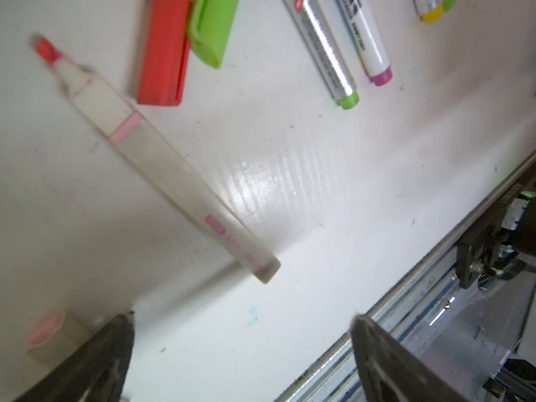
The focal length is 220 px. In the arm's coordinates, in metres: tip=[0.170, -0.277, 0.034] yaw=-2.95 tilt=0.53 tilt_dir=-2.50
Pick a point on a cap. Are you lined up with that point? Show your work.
Cap: pixel (213, 13)
Going straight down, the gripper lands at: (217, 294)
Error right in the image ≈ -0.004 m
Error up in the image ≈ 0.111 m
Image right, in the arm's axes = (cos(yaw), sin(yaw)) = (cos(-2.95), sin(-2.95)) = (-0.982, -0.190)
Image up, in the arm's axes = (-sin(yaw), cos(yaw)) = (0.190, -0.982)
Move = error right * image right + error up * image up = -0.004 * (-0.982, -0.190) + 0.111 * (0.190, -0.982) = (0.025, -0.108) m
New position = tip + move = (0.170, -0.277) + (0.025, -0.108) = (0.195, -0.385) m
Distance to move = sqrt(0.025^2 + (-0.108)^2) = 0.111 m
Lined up (within 0.02 m)? 0.111 >= 0.02, so no
